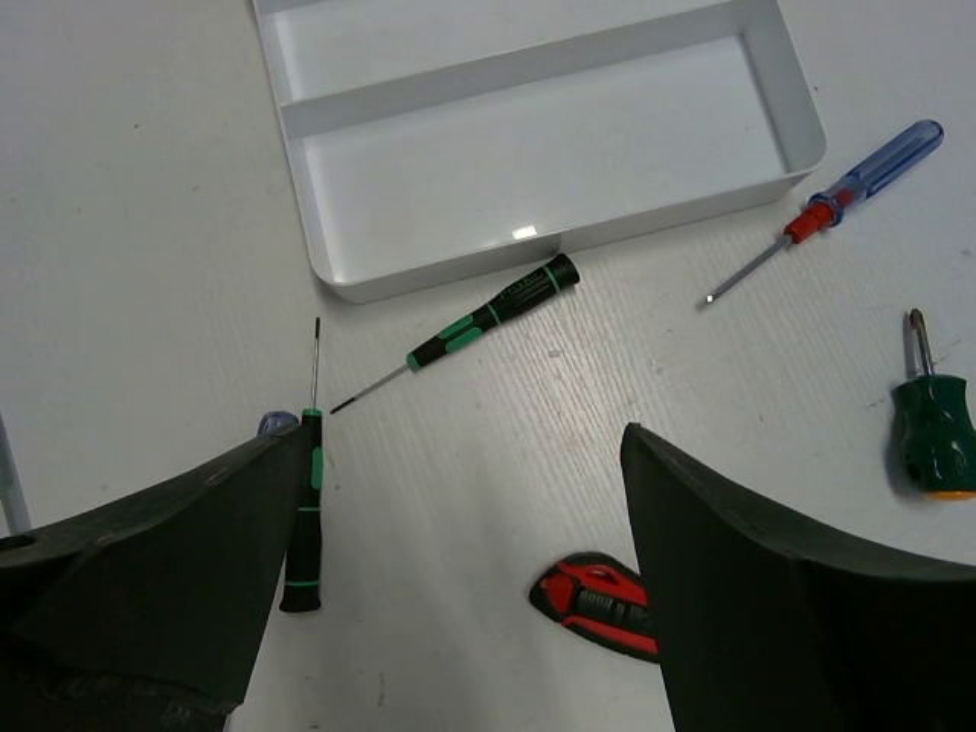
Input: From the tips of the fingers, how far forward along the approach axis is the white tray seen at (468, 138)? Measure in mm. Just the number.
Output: 231
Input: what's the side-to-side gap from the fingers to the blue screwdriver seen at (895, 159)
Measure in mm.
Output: 225 to the right
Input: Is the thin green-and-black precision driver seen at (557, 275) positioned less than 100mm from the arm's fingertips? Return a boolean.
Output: False
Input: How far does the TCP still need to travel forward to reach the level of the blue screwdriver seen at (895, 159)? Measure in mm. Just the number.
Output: 212
